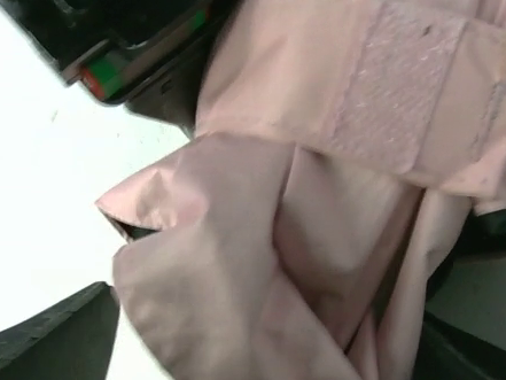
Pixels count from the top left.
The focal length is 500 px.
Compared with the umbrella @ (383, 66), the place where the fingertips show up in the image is lower.
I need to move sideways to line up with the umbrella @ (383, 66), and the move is 0.027 m right.
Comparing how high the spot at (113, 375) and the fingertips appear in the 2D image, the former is lower.
